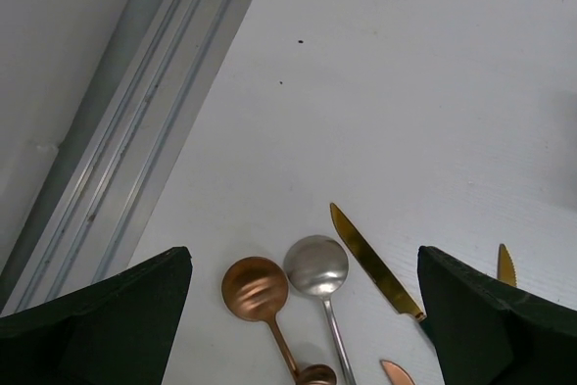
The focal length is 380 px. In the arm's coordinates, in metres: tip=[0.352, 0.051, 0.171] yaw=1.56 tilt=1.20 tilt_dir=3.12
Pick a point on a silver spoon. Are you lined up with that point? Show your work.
Silver spoon: pixel (315, 265)
Where the gripper would land if it went straight down: (303, 295)
Offset right in the image ≈ 0.009 m
Offset up in the image ≈ 0.022 m
Image right, in the arm's axes = (cos(yaw), sin(yaw)) = (cos(1.56), sin(1.56)) = (0.011, 1.000)
Image up, in the arm's axes = (-sin(yaw), cos(yaw)) = (-1.000, 0.011)
Move = offset right × image right + offset up × image up = 0.009 × (0.011, 1.000) + 0.022 × (-1.000, 0.011) = (-0.022, 0.009) m
Goal = tip + move = (0.352, 0.051) + (-0.022, 0.009) = (0.330, 0.060) m
Length of the move = √((-0.022)² + 0.009²) = 0.024 m
Lined up (within 0.02 m)? 0.024 ≥ 0.02, so no
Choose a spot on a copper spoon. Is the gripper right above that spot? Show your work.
Copper spoon: pixel (254, 288)
Where the gripper would land if it went straight down: (303, 295)
Offset right in the image ≈ -0.036 m
Offset up in the image ≈ 0.004 m
Image right, in the arm's axes = (cos(yaw), sin(yaw)) = (cos(1.56), sin(1.56)) = (0.011, 1.000)
Image up, in the arm's axes = (-sin(yaw), cos(yaw)) = (-1.000, 0.011)
Move = offset right × image right + offset up × image up = -0.036 × (0.011, 1.000) + 0.004 × (-1.000, 0.011) = (-0.004, -0.036) m
Goal = tip + move = (0.352, 0.051) + (-0.004, -0.036) = (0.348, 0.015) m
Length of the move = √((-0.004)² + (-0.036)²) = 0.036 m
Lined up (within 0.02 m)? 0.036 ≥ 0.02, so no
